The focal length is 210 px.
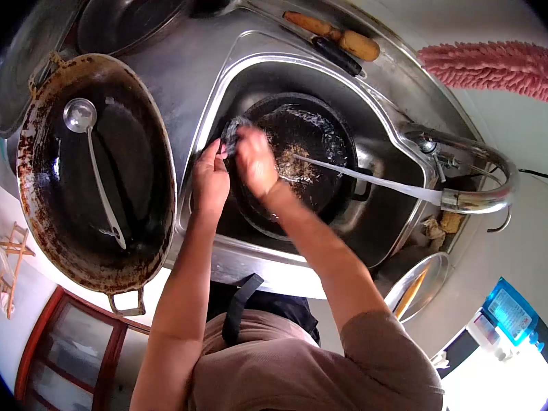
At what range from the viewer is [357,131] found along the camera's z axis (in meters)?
0.555

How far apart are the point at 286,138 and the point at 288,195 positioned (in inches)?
7.17

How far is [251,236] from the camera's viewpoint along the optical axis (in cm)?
68.3

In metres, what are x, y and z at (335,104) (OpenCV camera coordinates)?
(0.156, -0.261, 0.483)

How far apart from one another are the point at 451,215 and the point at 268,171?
53.0cm

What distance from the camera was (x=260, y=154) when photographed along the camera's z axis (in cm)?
39.0

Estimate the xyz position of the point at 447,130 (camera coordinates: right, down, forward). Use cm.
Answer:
(45.4, -20.4, 38.6)

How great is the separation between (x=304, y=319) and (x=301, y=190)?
340 mm

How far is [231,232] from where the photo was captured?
2.222 ft

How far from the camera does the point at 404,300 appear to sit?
0.465 metres

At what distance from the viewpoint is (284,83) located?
1.503 feet

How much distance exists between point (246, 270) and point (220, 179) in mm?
210

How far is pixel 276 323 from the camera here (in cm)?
41.5

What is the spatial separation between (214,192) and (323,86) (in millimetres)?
375

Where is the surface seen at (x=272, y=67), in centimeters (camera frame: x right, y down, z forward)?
(-0.7, -34.4, 44.4)

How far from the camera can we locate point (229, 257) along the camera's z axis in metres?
0.418

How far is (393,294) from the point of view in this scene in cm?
46.2
